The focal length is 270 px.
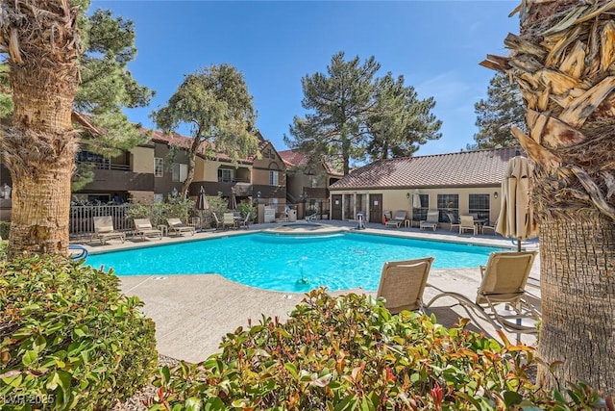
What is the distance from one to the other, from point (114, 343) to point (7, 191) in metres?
17.4

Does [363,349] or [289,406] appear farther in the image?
[363,349]

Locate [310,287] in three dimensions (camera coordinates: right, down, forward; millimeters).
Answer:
(103, 2492, 8273)

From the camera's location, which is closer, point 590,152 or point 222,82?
point 590,152

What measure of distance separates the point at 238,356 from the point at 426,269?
136 inches

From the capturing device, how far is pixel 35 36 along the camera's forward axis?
3439mm

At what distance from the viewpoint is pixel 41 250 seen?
3.52 metres

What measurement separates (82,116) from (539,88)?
49.7 ft

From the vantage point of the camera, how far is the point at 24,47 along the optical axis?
3.42 meters

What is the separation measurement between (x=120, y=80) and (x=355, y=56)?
20.5 metres

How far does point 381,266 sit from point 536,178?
9390 millimetres

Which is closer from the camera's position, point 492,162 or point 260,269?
point 260,269

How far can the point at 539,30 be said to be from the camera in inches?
69.1

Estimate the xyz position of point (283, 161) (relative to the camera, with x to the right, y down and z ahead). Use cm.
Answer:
(-277, -520, 3192)

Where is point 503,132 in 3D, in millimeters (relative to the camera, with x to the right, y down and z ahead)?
(19199, -7170, 26625)

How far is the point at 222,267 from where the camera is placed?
1088 centimetres

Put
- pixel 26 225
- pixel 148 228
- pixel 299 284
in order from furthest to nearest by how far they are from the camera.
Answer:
pixel 148 228, pixel 299 284, pixel 26 225

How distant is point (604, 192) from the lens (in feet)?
5.34

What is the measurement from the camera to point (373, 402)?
110 centimetres

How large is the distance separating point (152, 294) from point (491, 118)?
32.9 meters

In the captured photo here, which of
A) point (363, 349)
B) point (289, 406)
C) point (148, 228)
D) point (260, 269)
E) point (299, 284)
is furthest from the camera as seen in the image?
point (148, 228)

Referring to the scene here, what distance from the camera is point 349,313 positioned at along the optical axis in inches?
78.9

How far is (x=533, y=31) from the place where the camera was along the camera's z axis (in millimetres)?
1790
